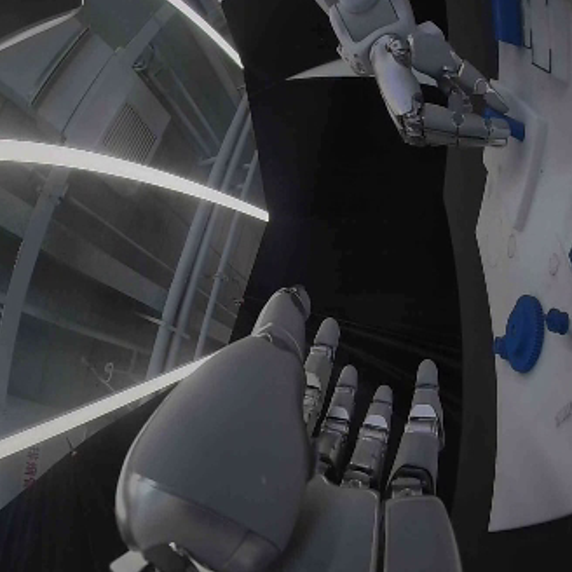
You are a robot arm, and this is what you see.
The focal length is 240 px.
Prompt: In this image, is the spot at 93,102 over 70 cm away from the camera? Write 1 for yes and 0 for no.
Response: 1

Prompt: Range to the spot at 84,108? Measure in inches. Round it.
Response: around 62 in

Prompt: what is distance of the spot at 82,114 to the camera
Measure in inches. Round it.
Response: around 62 in

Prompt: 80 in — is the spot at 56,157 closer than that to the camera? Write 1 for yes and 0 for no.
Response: 1

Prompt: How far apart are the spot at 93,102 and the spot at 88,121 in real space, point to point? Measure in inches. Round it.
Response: around 7 in

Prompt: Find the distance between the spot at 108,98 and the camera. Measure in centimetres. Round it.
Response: around 177 cm

